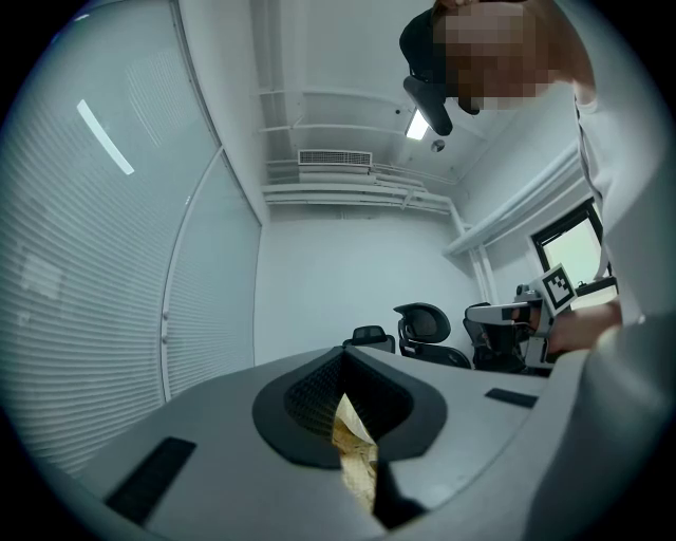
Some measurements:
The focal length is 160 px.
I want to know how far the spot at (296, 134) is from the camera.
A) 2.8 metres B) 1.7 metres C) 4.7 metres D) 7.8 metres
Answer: B)
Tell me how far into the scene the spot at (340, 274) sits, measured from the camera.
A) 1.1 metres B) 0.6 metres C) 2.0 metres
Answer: C)
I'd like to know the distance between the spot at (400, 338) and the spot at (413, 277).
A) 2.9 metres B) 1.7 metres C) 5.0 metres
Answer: B)
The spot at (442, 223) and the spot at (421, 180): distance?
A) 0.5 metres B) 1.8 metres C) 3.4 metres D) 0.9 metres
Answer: D)
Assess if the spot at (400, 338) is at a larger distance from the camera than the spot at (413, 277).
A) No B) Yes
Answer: A)
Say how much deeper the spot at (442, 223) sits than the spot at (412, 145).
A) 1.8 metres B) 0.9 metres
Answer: B)
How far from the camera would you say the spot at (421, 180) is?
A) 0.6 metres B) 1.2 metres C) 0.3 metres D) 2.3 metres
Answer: D)
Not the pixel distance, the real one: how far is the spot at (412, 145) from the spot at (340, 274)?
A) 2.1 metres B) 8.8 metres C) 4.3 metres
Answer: A)
